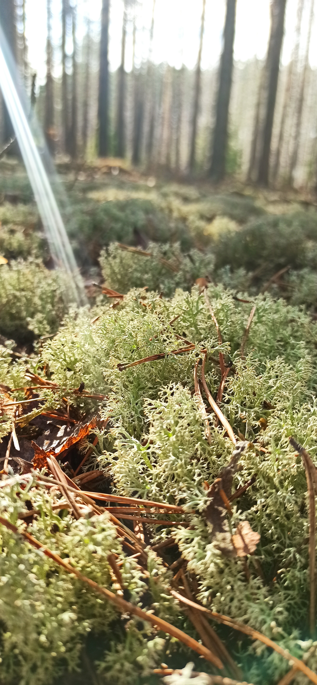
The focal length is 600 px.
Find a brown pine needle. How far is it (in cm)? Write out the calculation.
Location: (216, 406)
Edge pixels: (204, 355), (233, 444)
Size in the image = sqrt((233 - 204)^2 + (444 - 355)^2) = 94 px
Physical size ≈ 3.7 cm
Depth = focal length * physical size / size in the image = 600 * 3.7 / 94 = 23.6 cm
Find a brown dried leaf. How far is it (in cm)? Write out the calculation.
Location: (59, 441)
Edge pixels: (33, 460), (96, 418)
Size in the image = sqrt((96 - 33)^2 + (460 - 418)^2) = 76 px
Physical size ≈ 3.1 cm
Depth = focal length * physical size / size in the image = 600 * 3.1 / 76 = 24.5 cm
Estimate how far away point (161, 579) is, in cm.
19.7
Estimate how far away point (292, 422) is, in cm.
22.6
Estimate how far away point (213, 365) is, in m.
0.27
